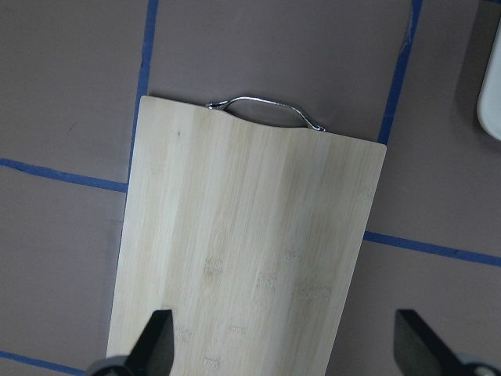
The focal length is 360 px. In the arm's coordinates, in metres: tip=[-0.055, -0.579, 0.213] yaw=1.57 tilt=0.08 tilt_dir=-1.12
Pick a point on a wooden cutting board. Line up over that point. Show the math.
Wooden cutting board: at (247, 213)
Where the gripper would land: (281, 216)
Gap right in the image: about -0.033 m
Gap up in the image: about 0.003 m
Image right, in the arm's axes = (cos(yaw), sin(yaw)) = (cos(1.57), sin(1.57)) = (0.001, 1.000)
Image up, in the arm's axes = (-sin(yaw), cos(yaw)) = (-1.000, 0.001)
Move = gap right * image right + gap up * image up = -0.033 * (0.001, 1.000) + 0.003 * (-1.000, 0.001) = (-0.003, -0.033) m
Goal = tip + move = (-0.055, -0.579) + (-0.003, -0.033) = (-0.058, -0.612) m
Length of the move = sqrt((-0.003)^2 + (-0.033)^2) = 0.033 m
Lined up before the move (within 0.02 m)? 0.033 >= 0.02, so no
